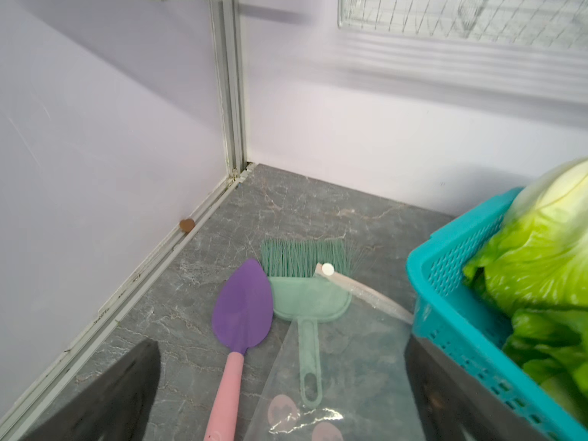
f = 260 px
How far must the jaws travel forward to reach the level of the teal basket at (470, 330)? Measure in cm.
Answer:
7.3 centimeters ahead.
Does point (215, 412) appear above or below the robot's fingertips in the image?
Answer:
Point (215, 412) appears below the robot's fingertips in the image.
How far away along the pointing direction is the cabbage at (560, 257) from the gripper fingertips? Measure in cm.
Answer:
Something like 14.3 centimeters.
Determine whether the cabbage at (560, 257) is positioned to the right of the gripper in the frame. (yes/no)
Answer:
yes
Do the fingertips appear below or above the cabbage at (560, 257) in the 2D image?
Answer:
In the 2D image, the fingertips are below the cabbage at (560, 257).
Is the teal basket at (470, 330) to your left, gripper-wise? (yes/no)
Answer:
no
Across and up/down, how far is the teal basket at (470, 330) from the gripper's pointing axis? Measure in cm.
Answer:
It's 14.8 centimeters to the right and 7.8 centimeters down in the gripper's frame.
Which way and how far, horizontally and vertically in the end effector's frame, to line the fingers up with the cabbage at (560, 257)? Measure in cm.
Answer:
The sideways and vertical offset from the gripper's axis to the cabbage at (560, 257) is 28.0 centimeters to the right and 6.6 centimeters down.
